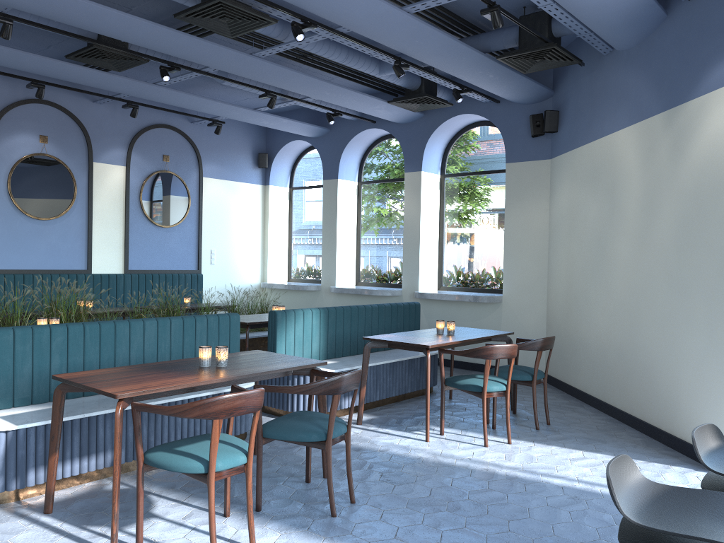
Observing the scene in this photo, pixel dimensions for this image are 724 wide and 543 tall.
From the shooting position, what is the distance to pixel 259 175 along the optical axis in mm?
10819

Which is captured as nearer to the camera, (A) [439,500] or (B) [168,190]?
(A) [439,500]

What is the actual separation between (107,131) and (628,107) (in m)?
6.70

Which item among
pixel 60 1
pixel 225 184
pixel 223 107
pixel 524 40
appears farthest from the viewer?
pixel 225 184

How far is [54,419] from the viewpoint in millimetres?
3394

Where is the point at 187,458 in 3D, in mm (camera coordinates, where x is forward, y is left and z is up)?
(2934, 815, -875)

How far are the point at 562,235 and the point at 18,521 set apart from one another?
19.3 feet

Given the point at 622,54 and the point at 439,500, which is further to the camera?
the point at 622,54

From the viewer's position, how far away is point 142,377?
3.37 m

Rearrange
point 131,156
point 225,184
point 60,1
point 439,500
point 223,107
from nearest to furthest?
point 439,500, point 60,1, point 223,107, point 131,156, point 225,184

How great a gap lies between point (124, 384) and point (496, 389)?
285 centimetres

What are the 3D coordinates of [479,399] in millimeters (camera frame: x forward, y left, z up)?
(6474, -1215, -1325)

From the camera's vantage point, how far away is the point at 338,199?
983 centimetres

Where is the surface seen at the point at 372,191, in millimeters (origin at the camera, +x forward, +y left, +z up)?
(9995, -163, 1279)

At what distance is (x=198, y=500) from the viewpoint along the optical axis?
3.63 meters

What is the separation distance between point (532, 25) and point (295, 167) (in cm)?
590

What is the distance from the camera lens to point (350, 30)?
5.55m

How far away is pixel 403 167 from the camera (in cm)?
960

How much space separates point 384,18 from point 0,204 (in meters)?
5.43

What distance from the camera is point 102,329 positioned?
4304mm

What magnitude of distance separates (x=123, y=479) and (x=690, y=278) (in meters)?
4.24

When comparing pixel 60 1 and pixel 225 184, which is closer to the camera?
pixel 60 1

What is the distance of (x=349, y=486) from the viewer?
364 cm
